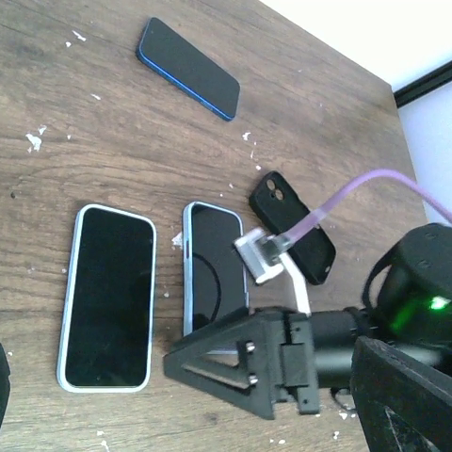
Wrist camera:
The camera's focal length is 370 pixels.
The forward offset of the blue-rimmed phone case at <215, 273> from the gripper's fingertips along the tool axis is 25.2 cm.
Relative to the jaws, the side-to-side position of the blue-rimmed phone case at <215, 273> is 3.8 cm right.
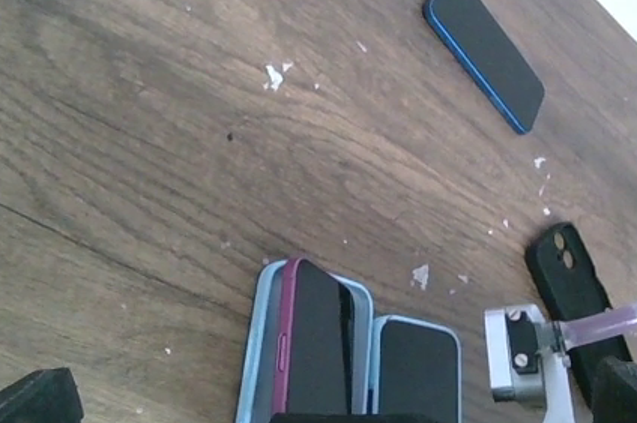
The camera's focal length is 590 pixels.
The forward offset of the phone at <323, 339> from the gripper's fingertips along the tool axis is 17.7 cm.
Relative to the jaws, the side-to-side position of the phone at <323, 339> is 0.5 cm left.
